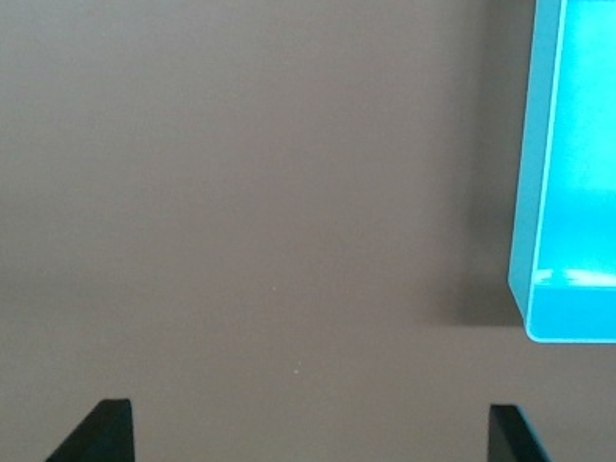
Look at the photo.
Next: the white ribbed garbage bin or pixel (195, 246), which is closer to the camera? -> I can't spot any white ribbed garbage bin.
Can the camera see the bin right now? -> Yes
Tell me the distance between the camera and pixel (16, 437). -> 714 mm.
Check whether pixel (387, 44) lies at a greater depth than pixel (273, 314). -> No
